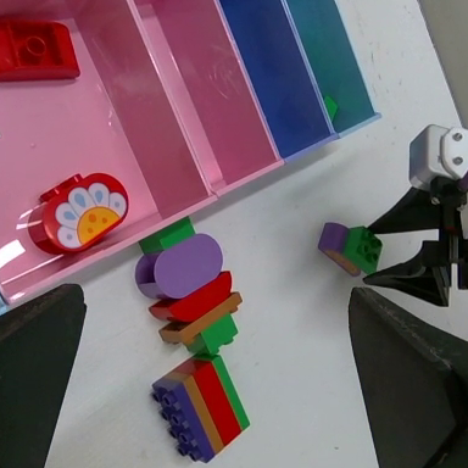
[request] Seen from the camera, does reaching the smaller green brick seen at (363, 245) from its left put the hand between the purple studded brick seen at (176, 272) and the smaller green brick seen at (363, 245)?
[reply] Yes
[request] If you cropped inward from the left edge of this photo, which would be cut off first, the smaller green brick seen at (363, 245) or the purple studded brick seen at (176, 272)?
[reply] The purple studded brick
